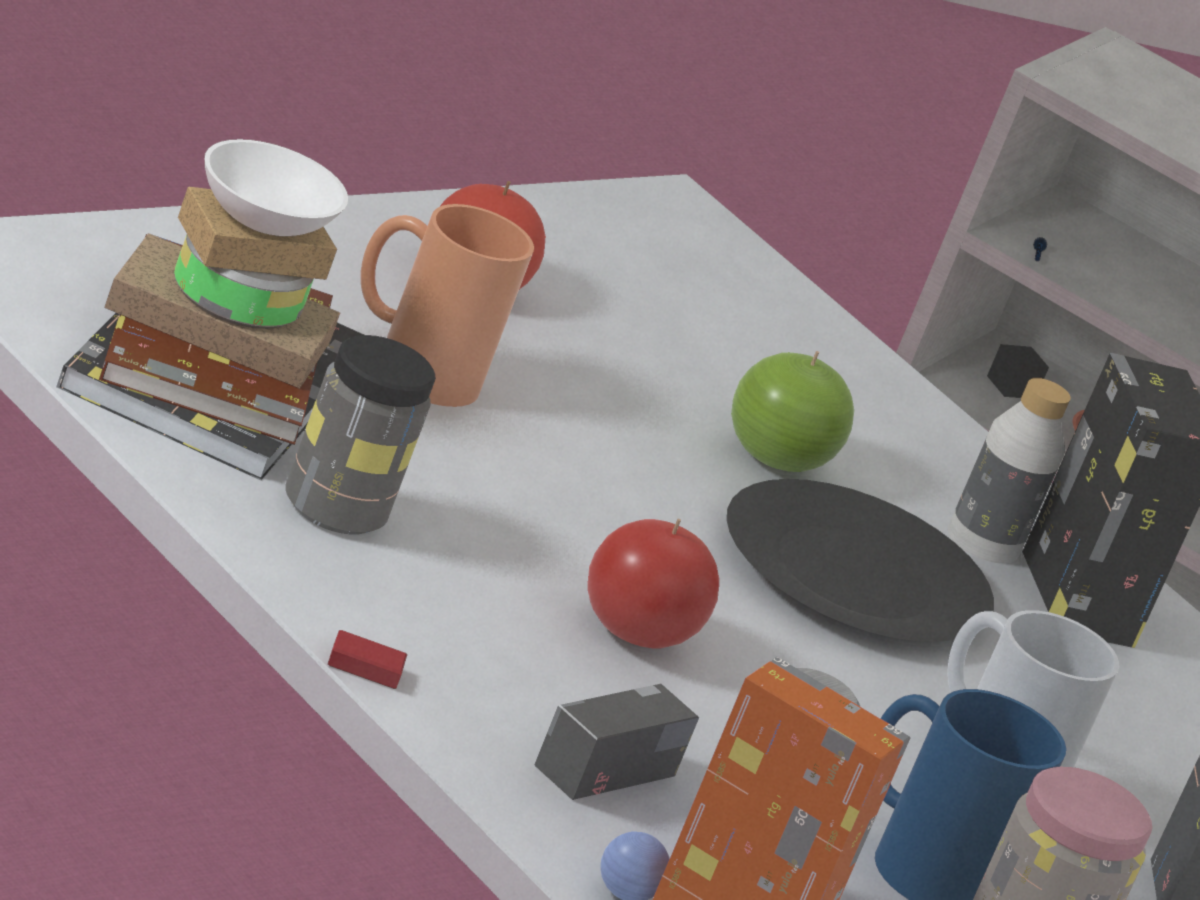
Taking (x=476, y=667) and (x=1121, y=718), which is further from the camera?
(x=1121, y=718)

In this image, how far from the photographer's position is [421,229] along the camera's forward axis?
11.062ft

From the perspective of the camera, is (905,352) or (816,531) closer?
(816,531)

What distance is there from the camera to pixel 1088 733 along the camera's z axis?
3172 millimetres

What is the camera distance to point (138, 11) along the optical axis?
5.757 m

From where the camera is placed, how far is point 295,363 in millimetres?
3257

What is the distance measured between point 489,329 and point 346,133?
233.2cm

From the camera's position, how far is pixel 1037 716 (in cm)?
305.8

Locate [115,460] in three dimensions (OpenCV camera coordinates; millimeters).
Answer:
(-297, 6, 3181)

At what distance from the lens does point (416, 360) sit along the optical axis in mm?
3178

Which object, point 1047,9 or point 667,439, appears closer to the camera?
point 667,439

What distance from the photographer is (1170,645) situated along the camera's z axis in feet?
11.276

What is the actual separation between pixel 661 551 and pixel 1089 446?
0.384 metres

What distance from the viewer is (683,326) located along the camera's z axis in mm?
3602

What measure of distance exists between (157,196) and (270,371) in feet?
7.042

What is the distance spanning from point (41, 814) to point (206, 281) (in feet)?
3.875

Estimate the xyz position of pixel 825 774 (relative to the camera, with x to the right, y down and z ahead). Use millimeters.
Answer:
(124, 178, 2842)

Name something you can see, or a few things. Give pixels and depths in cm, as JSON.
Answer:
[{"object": "box", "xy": [181, 319], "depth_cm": 326.1}]
